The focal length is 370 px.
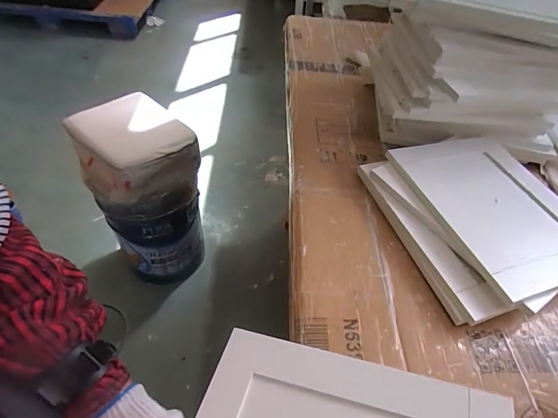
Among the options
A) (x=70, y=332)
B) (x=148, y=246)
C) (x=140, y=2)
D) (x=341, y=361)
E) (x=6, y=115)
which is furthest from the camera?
(x=140, y=2)

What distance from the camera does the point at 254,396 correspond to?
371mm

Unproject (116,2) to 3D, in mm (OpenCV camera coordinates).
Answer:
(-937, -1209, 2274)

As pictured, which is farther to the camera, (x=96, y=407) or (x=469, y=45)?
(x=469, y=45)

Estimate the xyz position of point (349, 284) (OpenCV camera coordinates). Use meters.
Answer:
(0.090, 0.097, 0.462)

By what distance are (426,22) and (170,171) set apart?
678mm

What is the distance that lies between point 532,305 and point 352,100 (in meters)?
0.490

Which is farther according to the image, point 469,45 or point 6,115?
point 6,115

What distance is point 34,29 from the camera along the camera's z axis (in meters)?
2.106

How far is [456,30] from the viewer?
505 mm

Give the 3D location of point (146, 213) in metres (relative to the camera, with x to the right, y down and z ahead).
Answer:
(-0.354, 0.013, 1.033)

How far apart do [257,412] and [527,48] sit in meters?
0.574

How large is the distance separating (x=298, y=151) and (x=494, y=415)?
45.8 cm

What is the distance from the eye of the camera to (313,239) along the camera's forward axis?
1.661ft

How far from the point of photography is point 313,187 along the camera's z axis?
0.579 m

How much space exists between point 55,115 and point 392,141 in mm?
1734

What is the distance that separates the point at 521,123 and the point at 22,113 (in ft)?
6.703

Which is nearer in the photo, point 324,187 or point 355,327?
point 355,327

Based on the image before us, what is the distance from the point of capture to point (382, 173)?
557 millimetres

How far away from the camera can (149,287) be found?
4.298 feet

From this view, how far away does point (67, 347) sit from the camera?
1.102 feet

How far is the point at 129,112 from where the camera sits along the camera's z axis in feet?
3.177

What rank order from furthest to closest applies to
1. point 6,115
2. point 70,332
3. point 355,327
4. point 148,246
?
point 6,115 → point 148,246 → point 355,327 → point 70,332
